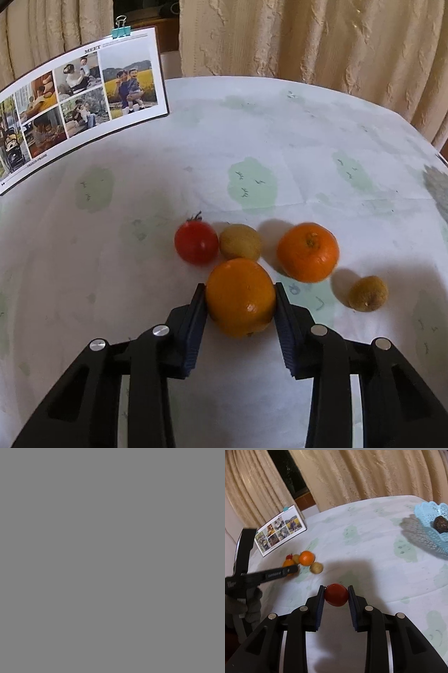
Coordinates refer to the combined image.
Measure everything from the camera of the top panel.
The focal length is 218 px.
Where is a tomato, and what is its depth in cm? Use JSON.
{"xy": [196, 241], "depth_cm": 12.5}
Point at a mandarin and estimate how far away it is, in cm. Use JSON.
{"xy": [308, 251], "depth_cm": 11.9}
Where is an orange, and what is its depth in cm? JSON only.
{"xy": [240, 296], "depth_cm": 9.8}
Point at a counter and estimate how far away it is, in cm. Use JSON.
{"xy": [312, 141], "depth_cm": 24.5}
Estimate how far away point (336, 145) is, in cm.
24.7
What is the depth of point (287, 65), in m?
0.49
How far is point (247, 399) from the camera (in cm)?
9.4
